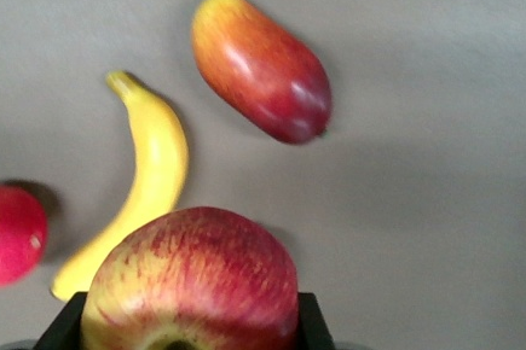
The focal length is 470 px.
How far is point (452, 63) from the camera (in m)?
0.352
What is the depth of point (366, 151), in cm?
36.9
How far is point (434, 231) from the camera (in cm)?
38.2
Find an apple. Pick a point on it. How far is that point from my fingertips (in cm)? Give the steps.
Where the fingertips would meet: pixel (193, 328), depth ≈ 16.4 cm
Apple: pixel (190, 314), depth ≈ 12.4 cm
Forward = object depth - fingertip depth = 12.4 - 16.4 = -4.0 cm
Right of the fingertips ≈ 0.2 cm
Down from the fingertips ≈ -1.9 cm
Total distance = √(forward² + right² + down²) = √((-4.0)² + 0.2² + (-1.9)²) = 4.4 cm
